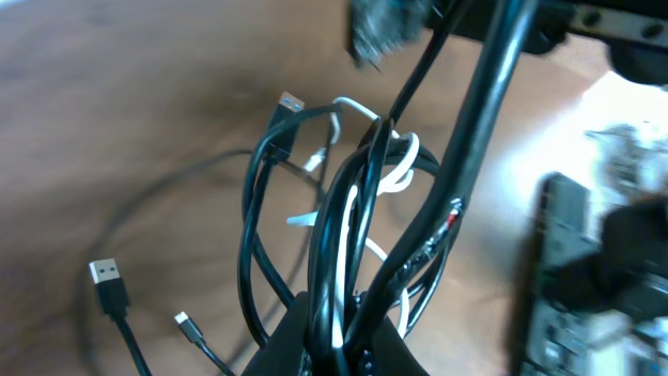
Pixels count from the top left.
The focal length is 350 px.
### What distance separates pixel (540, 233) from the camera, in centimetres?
46.0 centimetres, roughly.

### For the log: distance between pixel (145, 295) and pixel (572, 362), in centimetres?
About 43.1 centimetres, straight-line.

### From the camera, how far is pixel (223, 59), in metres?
Roughly 0.480 metres from the viewpoint.

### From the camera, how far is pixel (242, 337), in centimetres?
Estimated at 31.0 centimetres.

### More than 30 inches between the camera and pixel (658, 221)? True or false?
False

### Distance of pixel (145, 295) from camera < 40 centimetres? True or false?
True

